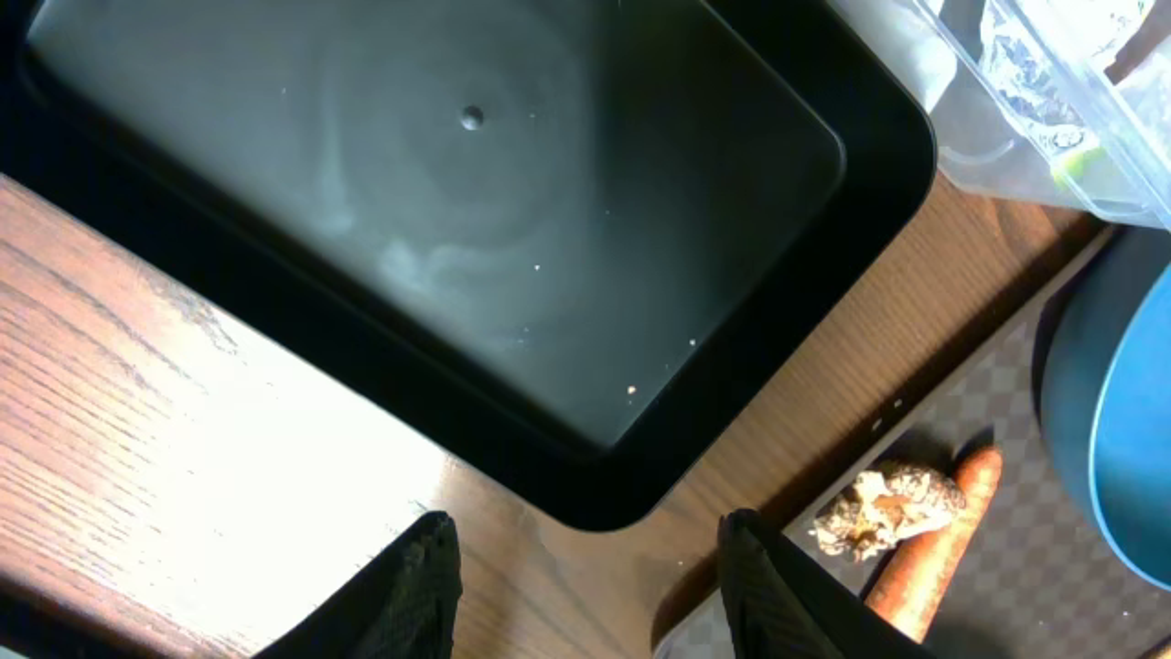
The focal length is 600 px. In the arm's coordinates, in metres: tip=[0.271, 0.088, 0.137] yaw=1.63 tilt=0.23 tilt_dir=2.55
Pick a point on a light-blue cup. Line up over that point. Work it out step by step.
Light-blue cup: pixel (1107, 365)
Going straight down, the gripper lands at: (535, 317)
Gap right in the image ~ 0.219 m
Gap up in the image ~ -0.014 m
Image right, in the arm's axes = (cos(yaw), sin(yaw)) = (cos(1.63), sin(1.63)) = (-0.059, 0.998)
Image up, in the arm's axes = (-sin(yaw), cos(yaw)) = (-0.998, -0.059)
Move = gap right * image right + gap up * image up = 0.219 * (-0.059, 0.998) + (-0.014) * (-0.998, -0.059) = (0.001, 0.219) m
Goal = tip + move = (0.271, 0.088) + (0.001, 0.219) = (0.272, 0.307) m
Distance to move = sqrt(0.001**2 + 0.219**2) = 0.219 m
Already lined up (within 0.02 m)? 0.219 >= 0.02, so no
